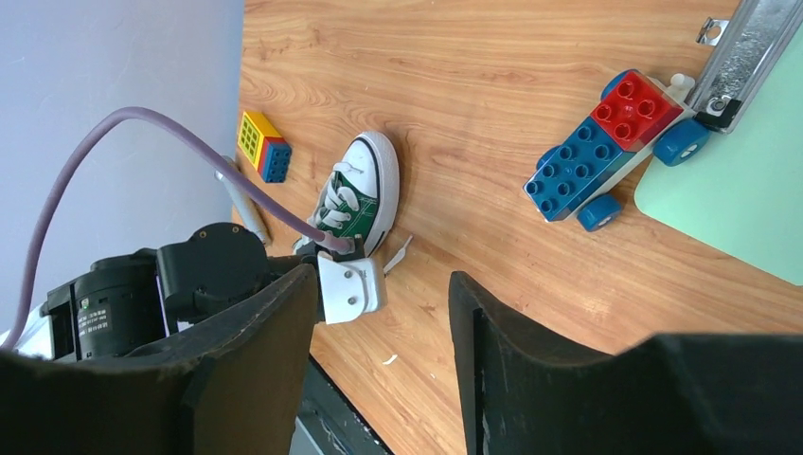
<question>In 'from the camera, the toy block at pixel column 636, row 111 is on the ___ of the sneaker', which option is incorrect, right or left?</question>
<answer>left</answer>
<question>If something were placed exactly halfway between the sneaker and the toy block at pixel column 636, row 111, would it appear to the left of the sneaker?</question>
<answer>no</answer>
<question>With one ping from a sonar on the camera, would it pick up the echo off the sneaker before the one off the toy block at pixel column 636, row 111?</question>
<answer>no</answer>
